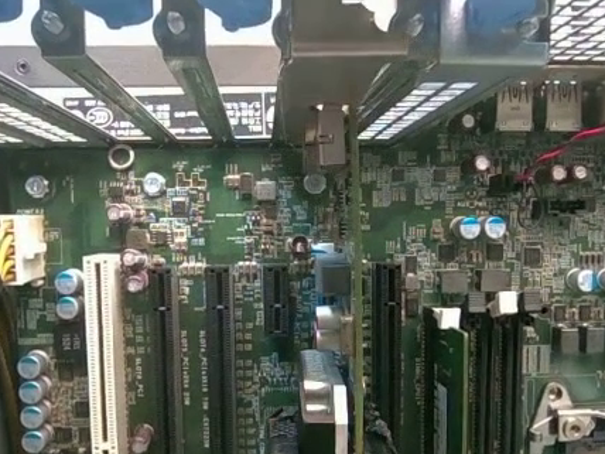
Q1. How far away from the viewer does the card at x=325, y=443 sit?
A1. Approximately 4.8 inches.

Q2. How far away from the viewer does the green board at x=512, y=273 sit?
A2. Approximately 8.3 inches.

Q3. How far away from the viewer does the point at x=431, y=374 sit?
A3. Approximately 8.1 inches.

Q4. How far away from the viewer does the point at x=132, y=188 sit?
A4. Approximately 8.0 inches.

